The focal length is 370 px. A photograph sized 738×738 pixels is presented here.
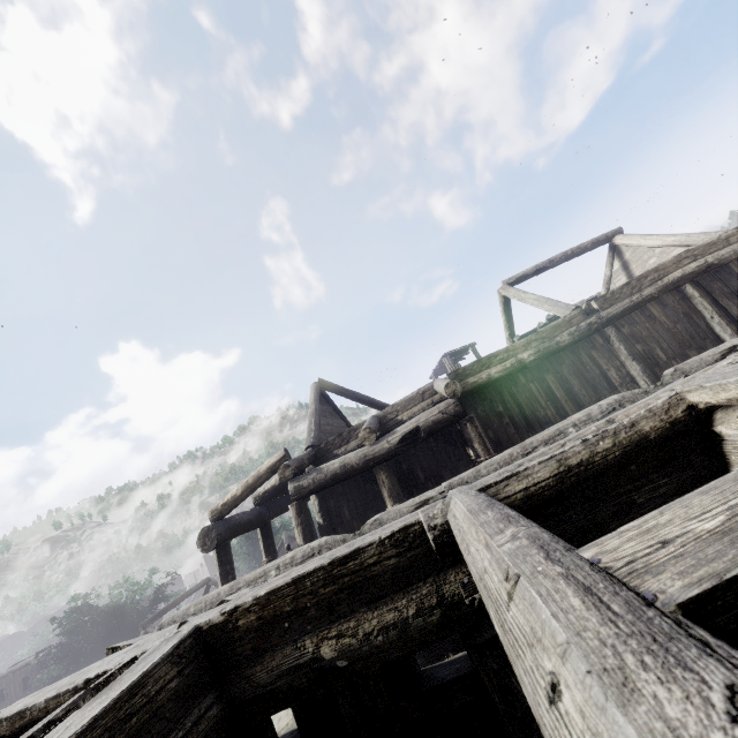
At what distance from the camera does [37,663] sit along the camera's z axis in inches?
1217

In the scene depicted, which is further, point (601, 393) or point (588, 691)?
point (601, 393)

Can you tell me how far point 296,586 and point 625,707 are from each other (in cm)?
283

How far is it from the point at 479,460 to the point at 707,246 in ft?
29.9

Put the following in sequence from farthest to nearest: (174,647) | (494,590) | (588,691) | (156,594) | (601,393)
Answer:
(156,594), (601,393), (174,647), (494,590), (588,691)

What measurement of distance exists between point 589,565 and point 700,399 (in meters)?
2.44

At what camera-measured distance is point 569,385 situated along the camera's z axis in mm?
10203

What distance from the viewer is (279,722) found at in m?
9.06

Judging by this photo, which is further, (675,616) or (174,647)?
(174,647)

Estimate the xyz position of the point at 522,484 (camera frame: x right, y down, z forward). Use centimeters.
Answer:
(114, 86, 273)

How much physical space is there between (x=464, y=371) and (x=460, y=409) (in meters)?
2.69

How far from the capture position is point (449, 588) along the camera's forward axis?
8.84ft

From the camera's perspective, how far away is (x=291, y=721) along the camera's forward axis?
8.68 metres

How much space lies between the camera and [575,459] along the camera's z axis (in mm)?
2717

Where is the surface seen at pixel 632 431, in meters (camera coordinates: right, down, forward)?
(1.93, 0.46, 2.71)

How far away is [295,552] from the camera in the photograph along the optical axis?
5.12 m

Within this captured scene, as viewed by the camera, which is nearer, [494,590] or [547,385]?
[494,590]

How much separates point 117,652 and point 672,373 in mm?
6916

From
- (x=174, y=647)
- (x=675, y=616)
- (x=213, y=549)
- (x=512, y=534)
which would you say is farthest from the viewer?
(x=213, y=549)

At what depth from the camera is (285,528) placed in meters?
44.4

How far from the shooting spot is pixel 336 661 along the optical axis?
2711 millimetres

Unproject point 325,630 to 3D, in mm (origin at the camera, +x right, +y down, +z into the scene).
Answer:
(-328, 1984, 2803)

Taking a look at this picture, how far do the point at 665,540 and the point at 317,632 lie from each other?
271 cm
